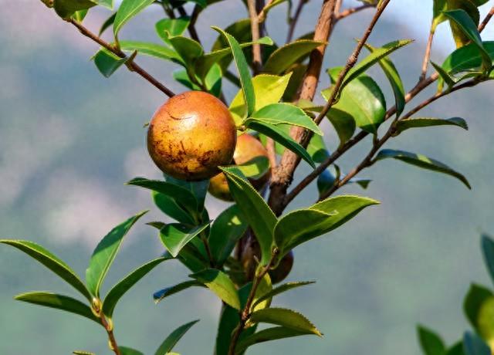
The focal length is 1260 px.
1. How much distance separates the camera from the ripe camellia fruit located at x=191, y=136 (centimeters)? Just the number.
57.8
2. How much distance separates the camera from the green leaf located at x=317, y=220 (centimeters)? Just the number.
55.1
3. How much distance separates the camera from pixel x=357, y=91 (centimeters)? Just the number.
66.8
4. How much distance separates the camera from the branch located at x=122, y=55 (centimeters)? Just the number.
61.0
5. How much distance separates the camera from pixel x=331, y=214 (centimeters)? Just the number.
54.5
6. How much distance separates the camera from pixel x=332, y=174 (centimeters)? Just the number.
73.1
